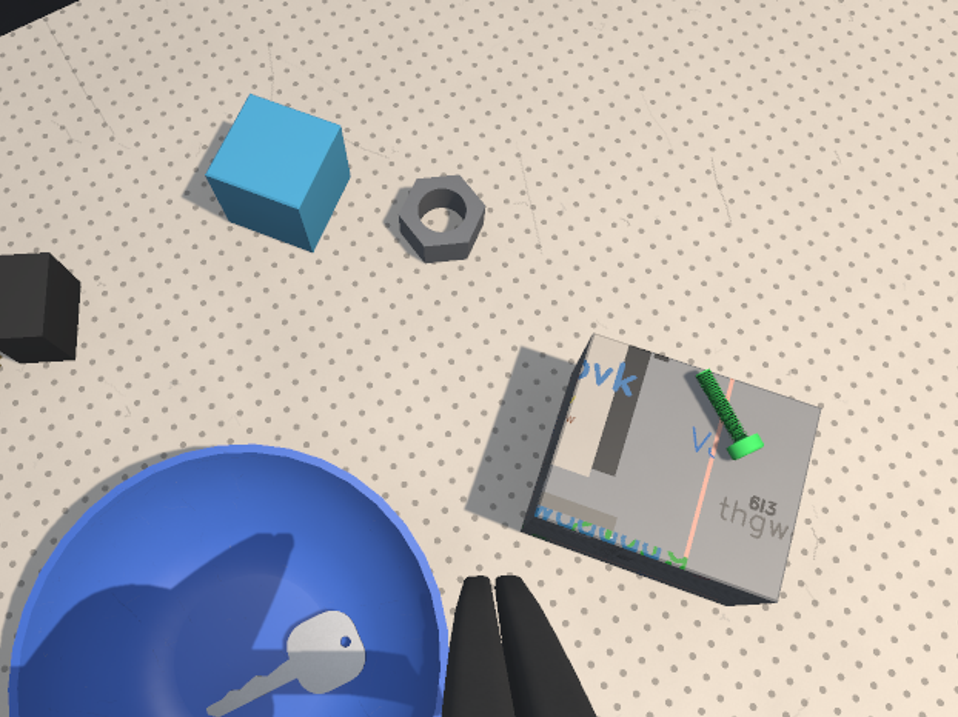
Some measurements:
Is the bolt right of the gripper or left of it? Tell me briefly.

That's right.

Is the separation between the block @ (x=31, y=308) and the tool tip below 31 centimeters? True or false?

True

What's the sideways correction so the jaws line up with the box @ (x=673, y=476) in centimetres? Tell me briefly.

Something like 7.2 centimeters to the right.

The bowl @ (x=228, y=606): does the gripper go up or down in its camera picture to point straight at it? Tell me briefly.

Nudge it down.

Is the block @ (x=281, y=173) inside 10 centimeters of the manipulator's finger tips? True or false?

False

How much lateral travel brings the tool tip in line with the key in centimetres? Tell me briefly.

About 5.6 centimeters to the left.

